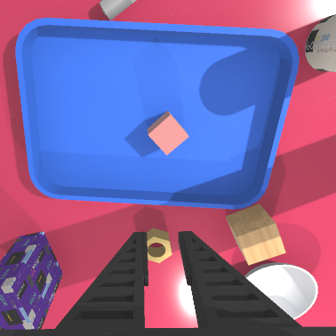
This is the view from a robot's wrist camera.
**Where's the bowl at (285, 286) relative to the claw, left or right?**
Right.

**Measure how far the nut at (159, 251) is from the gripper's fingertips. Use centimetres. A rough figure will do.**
26 cm.

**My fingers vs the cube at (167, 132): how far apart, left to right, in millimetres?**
19 mm right.

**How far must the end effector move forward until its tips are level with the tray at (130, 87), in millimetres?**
209 mm.

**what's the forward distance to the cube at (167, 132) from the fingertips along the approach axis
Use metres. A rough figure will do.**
0.18 m.

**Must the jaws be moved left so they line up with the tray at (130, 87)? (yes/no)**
Yes.

